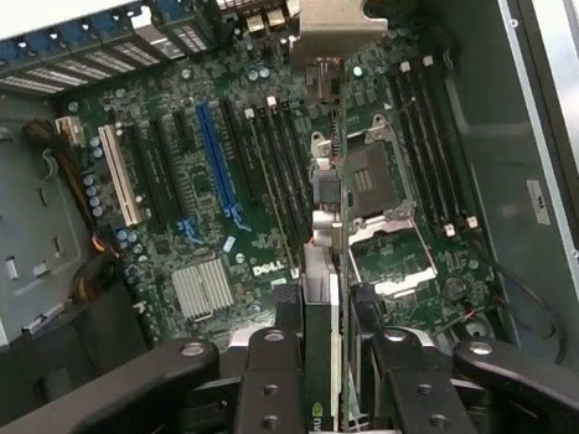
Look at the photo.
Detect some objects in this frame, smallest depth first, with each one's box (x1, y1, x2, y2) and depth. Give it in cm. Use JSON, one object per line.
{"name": "silver heatsink", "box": [171, 258, 234, 321], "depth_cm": 41.6}
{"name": "green motherboard", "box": [61, 22, 496, 347], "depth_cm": 42.0}

